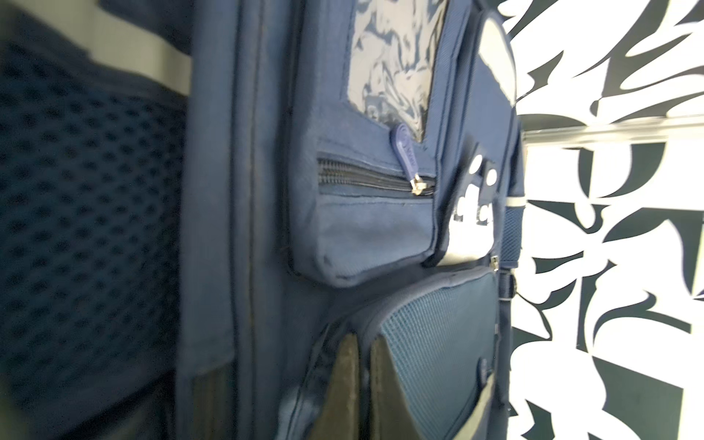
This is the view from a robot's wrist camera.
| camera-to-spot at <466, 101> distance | 18 cm. |
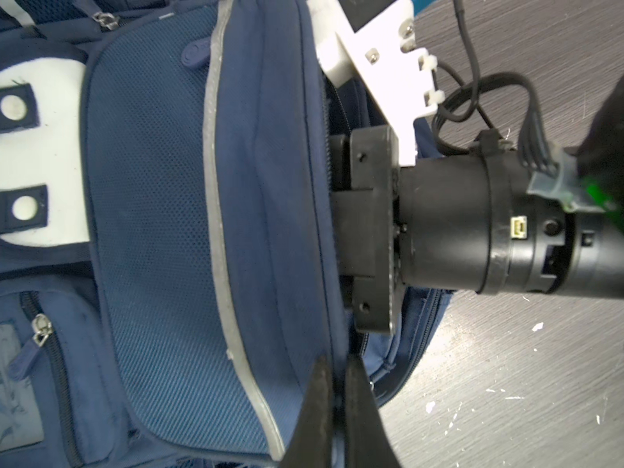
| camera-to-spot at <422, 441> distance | 26 cm. |
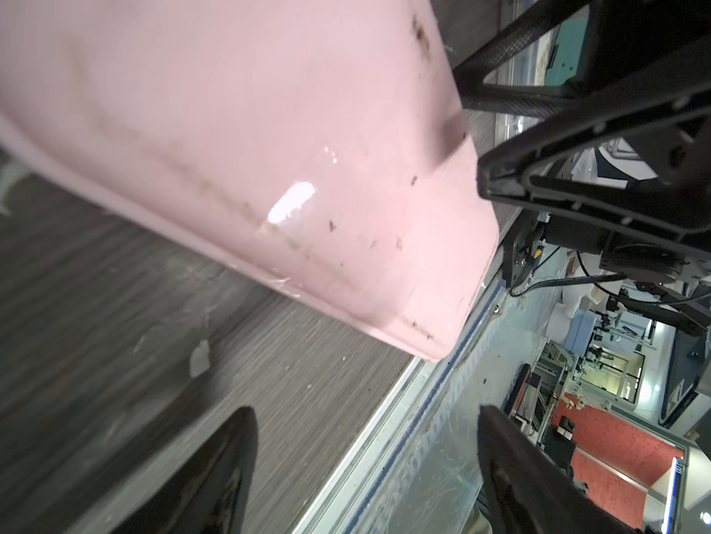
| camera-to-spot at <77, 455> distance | 8 cm. |
